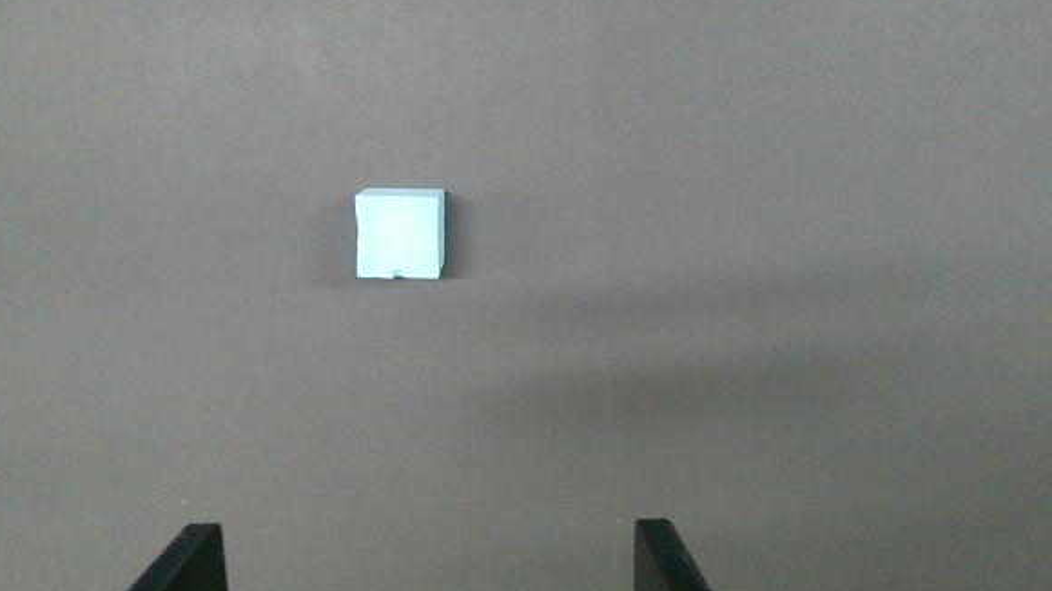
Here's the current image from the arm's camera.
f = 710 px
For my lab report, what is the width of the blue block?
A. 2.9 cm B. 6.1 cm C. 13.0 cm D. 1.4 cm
B
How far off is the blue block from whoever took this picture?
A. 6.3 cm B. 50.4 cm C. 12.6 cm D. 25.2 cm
B
